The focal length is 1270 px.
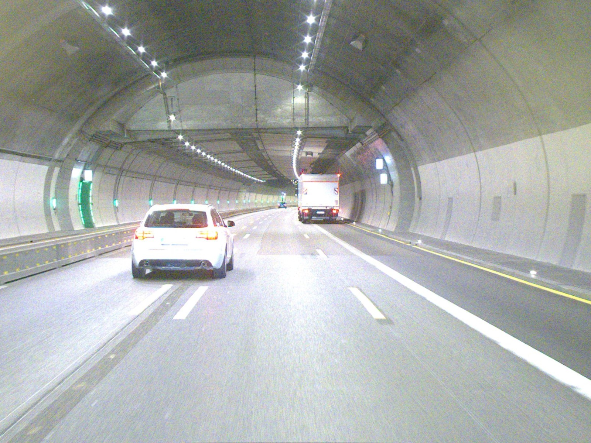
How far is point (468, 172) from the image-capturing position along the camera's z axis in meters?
45.0

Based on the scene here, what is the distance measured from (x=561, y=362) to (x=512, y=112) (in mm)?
22350

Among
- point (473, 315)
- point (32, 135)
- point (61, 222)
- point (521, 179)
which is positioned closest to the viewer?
point (473, 315)

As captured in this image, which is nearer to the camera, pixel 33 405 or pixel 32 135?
pixel 33 405

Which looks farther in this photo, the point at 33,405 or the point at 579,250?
the point at 579,250

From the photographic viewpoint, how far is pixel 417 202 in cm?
5988

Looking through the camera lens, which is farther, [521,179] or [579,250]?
[521,179]

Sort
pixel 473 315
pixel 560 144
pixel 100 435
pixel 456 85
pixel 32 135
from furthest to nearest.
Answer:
pixel 32 135 > pixel 456 85 > pixel 560 144 > pixel 473 315 > pixel 100 435

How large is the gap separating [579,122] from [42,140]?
28186 millimetres

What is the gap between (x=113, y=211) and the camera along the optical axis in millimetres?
70623

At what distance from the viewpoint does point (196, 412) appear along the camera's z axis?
9.06 m

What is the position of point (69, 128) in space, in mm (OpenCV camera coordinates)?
(-9651, -3945, 53960)

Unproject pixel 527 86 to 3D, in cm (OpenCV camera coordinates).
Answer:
(553, -319, 3020)

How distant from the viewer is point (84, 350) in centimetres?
1271

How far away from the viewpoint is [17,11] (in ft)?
111

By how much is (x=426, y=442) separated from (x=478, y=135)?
32.9 metres

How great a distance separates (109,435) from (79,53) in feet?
116

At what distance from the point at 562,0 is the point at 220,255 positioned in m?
7.76

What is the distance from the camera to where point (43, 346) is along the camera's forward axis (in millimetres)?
13086

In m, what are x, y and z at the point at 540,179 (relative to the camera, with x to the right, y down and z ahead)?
(6.29, -1.07, 32.54)

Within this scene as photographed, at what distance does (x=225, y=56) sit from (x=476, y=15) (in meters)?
30.5

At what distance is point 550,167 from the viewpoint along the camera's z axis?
31.1 metres

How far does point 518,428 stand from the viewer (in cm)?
861
